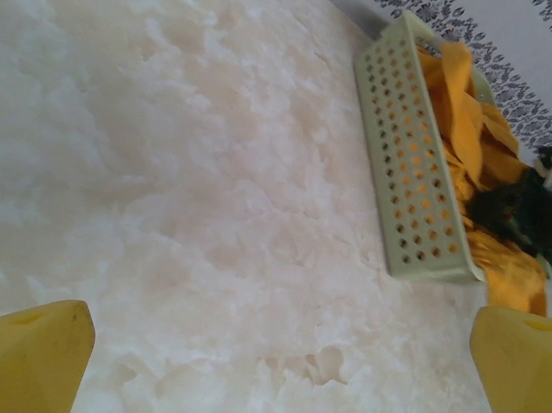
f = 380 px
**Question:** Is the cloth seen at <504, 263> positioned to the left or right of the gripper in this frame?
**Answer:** right

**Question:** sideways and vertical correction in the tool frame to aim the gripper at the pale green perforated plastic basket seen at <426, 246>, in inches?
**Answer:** right 5.2 in, then down 5.1 in

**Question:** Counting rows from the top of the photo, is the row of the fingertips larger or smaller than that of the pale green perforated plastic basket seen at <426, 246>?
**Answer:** larger

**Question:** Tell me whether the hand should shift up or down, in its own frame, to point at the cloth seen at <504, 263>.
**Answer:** down

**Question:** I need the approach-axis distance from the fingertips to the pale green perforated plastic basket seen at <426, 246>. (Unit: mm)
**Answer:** 217 mm

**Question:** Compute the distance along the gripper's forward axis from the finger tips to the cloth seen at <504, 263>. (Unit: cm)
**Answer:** 23.3 cm

